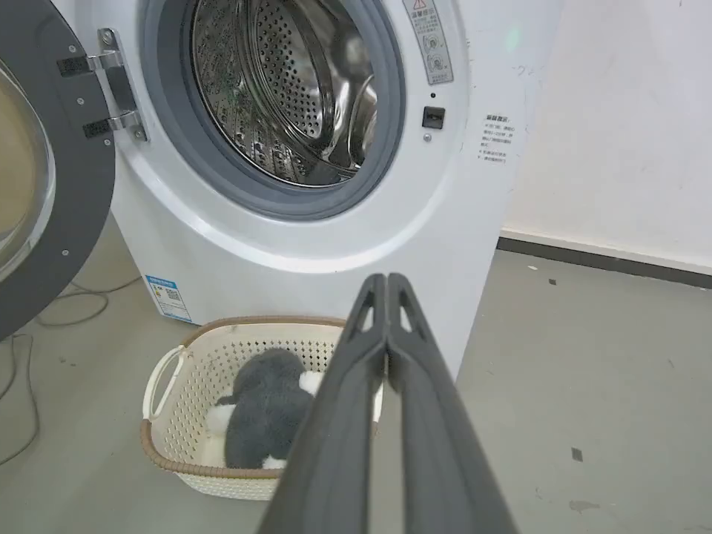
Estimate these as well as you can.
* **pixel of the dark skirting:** [647, 271]
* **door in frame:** Yes.
